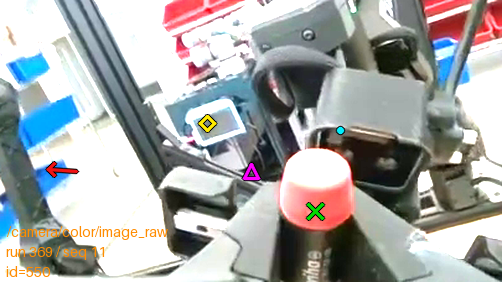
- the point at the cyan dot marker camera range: 16 centimetres.
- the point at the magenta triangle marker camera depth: 266 centimetres.
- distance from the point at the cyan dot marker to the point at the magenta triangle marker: 250 centimetres.
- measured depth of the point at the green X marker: 8 centimetres.
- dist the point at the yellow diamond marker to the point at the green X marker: 234 centimetres.
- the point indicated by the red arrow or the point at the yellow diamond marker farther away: The point indicated by the red arrow.
